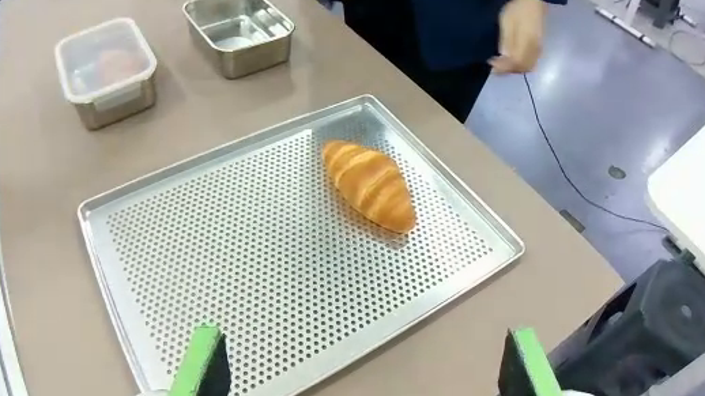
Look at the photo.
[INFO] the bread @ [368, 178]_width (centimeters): 6.3
